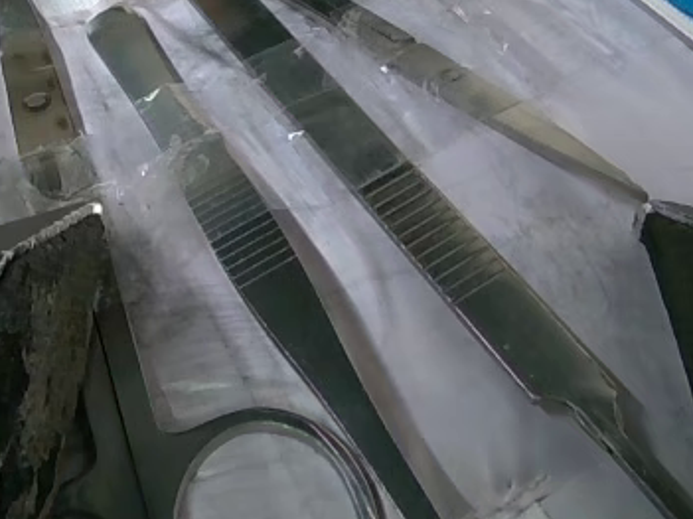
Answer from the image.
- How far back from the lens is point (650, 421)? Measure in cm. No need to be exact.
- 9 cm.
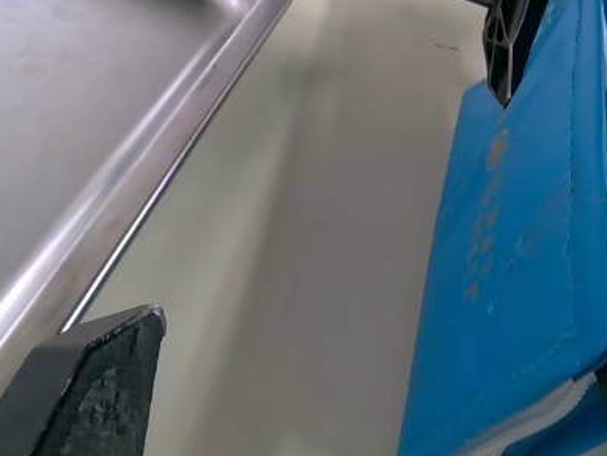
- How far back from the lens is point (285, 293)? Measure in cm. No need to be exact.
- 18 cm.
